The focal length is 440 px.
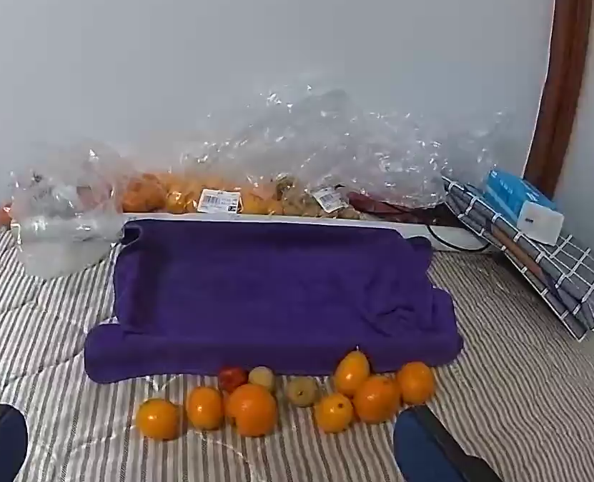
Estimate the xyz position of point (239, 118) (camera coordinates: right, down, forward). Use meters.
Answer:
(-0.083, -0.187, 0.651)

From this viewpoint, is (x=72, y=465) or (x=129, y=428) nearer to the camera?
(x=72, y=465)

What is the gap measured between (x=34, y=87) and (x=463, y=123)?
2.341 feet

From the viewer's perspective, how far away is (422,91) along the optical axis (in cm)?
70.4

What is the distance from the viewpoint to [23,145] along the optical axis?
1.925 ft

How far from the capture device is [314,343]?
386mm

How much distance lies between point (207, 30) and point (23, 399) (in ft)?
1.764

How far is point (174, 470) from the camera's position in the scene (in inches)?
11.45

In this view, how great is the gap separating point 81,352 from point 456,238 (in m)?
0.520

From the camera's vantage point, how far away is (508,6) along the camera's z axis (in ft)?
2.136

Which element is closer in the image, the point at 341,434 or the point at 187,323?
the point at 341,434

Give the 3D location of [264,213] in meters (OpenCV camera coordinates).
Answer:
(-0.044, -0.038, 0.612)

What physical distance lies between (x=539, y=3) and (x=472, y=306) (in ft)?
1.974

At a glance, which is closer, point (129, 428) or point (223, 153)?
point (129, 428)

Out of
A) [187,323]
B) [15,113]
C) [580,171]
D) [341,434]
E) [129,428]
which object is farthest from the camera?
[580,171]

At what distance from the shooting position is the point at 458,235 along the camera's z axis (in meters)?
0.627

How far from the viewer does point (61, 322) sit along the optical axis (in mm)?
406

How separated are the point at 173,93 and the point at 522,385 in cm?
60.3

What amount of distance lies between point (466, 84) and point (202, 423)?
2.276 ft

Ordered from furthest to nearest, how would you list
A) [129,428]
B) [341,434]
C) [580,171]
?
[580,171] → [341,434] → [129,428]

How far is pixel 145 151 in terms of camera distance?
64.0 cm

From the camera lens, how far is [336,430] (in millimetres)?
341

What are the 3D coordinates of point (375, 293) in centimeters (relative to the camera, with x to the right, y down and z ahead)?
(9.3, 6.0, 50.5)
